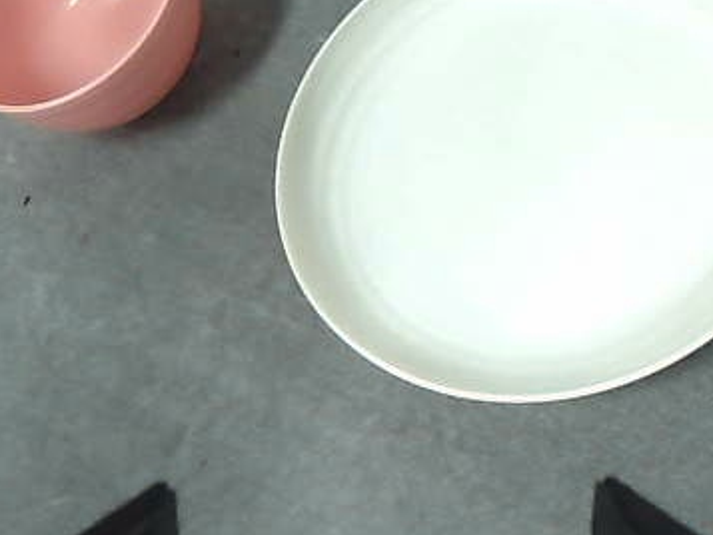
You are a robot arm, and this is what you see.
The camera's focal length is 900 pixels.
How far is the surface at <4, 40> to the surface at <324, 18>?
Answer: ~15.3 centimeters
Please compute the straight-line distance between the surface at <352, 396> and the surface at <608, 146>.
Answer: ~13.7 centimeters
which is deeper the surface at <324, 18> or the surface at <352, 396>
Answer: the surface at <324, 18>
How far is the surface at <110, 212> from me, looking through this camera?
Answer: ~41.9 centimeters
How far is the surface at <152, 360> away from the surface at <110, 212>?
Answer: ~8.0 centimeters
